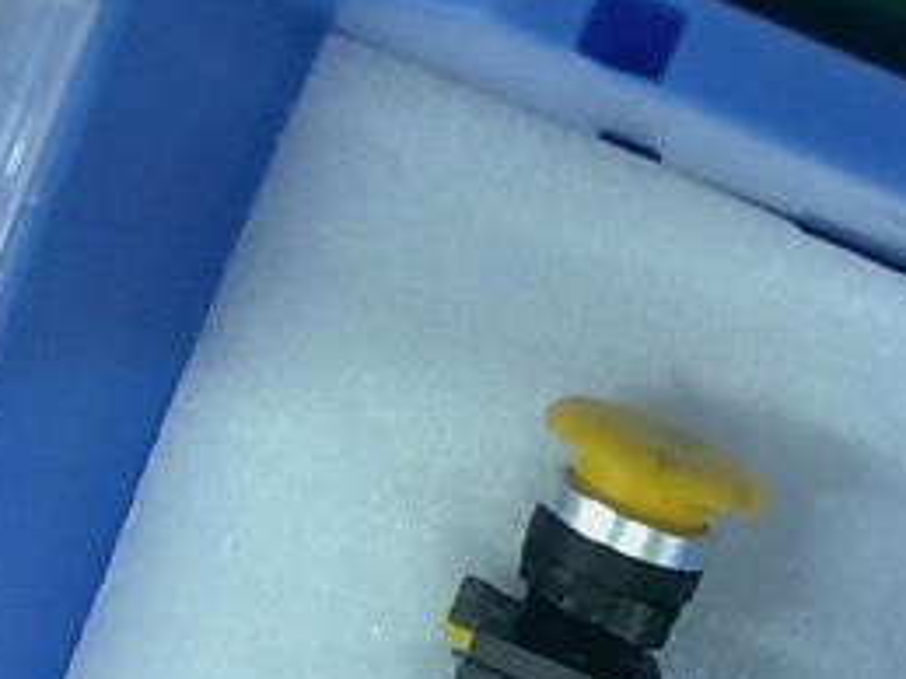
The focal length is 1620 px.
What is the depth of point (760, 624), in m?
0.28
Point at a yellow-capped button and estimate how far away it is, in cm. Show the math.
Position in the image: (641, 467)
Edge pixels: (547, 419), (735, 513)
Apparent size = √((735 − 547)² + (513 − 419)²) = 210 px
Real size ≈ 3.5 cm
Depth = focal length × real size ÷ apparent size = 1620 × 3.5 ÷ 210 = 27.0 cm
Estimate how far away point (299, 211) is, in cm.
27.7
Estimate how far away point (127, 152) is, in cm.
23.6
